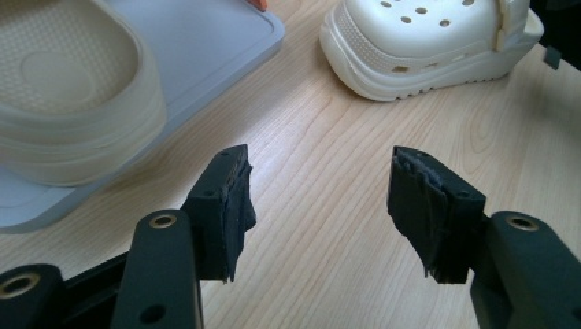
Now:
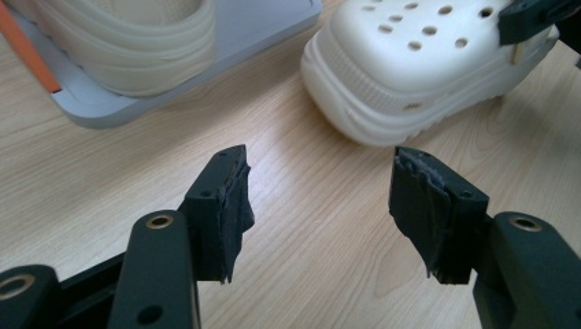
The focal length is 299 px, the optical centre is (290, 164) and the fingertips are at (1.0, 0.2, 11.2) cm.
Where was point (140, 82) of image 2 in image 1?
[72, 174]
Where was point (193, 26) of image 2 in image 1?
[133, 100]
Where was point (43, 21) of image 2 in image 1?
out of view
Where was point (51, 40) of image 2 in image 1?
out of view
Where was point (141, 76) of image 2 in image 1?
[72, 167]
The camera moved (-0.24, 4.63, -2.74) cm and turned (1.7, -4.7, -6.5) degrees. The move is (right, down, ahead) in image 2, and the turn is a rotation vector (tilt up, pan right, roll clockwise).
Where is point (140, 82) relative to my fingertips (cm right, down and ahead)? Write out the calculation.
Same point in image 1: (72, 174)
Lens distortion: small
With the camera's turn undone = (72, 174) rotated by (-1.7, 4.7, 6.5) degrees = (107, 160)
Shift in y = 160 - 82 = 78 px
Pixels from centre = 160 - 164 = -4 px
Depth = (focal length * move down - pixels from centre * move ahead) / shift = (299 * 4.63 - (-4) * (-2.74)) / 78 = (1384.37 - 10.96) / 78 = 1373.41 / 78 = 17.6 cm
Right of the camera = (x - centre x) * depth / focal length = (140 - 290) * 17.6 / 299 = -8.8 cm
Down from the camera = (y - centre y) * depth / focal length = (82 - 164) * 17.6 / 299 = -4.8 cm
Offset = (right, down, depth) - fingertips = (-8.8, -4.8, 17.6) - (1.0, 0.2, 11.2) = (-9.8, -5.0, 6.4) cm
Would closing now pinch that exact spot? no
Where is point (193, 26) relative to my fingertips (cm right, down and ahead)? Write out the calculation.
Same point in image 1: (133, 100)
Lens distortion: small
With the camera's turn undone = (133, 100) rotated by (-1.7, 4.7, 6.5) degrees = (171, 96)
Shift in y = 96 - 26 = 70 px
Pixels from centre = 96 - 164 = -68 px
Depth = (focal length * move down - pixels from centre * move ahead) / shift = (299 * 4.63 - (-68) * (-2.74)) / 70 = (1384.37 - 186.32) / 70 = 1198.05 / 70 = 17.1 cm
Right of the camera = (x - centre x) * depth / focal length = (193 - 290) * 17.1 / 299 = -5.5 cm
Down from the camera = (y - centre y) * depth / focal length = (26 - 164) * 17.1 / 299 = -7.9 cm
Offset = (right, down, depth) - fingertips = (-5.5, -7.9, 17.1) - (1.0, 0.2, 11.2) = (-6.5, -8.1, 5.9) cm
Would closing now pinch that exact spot? no
